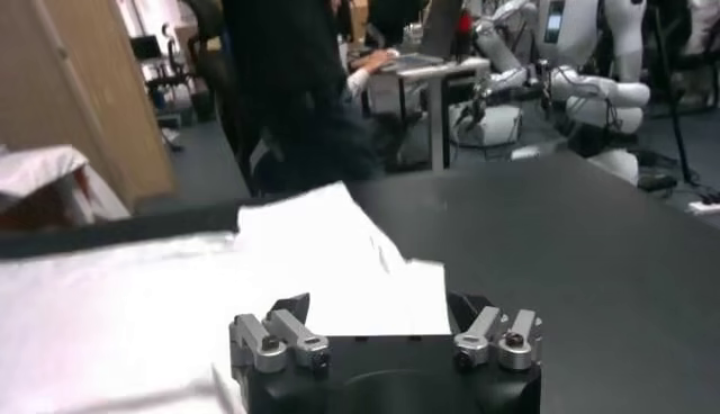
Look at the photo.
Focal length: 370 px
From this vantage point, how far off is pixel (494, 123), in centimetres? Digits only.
261.6
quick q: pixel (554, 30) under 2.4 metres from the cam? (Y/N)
Y
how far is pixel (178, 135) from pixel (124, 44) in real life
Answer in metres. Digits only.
2.269
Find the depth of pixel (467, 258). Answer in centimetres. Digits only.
39.1
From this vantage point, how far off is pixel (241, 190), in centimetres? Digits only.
264.2
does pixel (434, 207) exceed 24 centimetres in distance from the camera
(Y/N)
Y
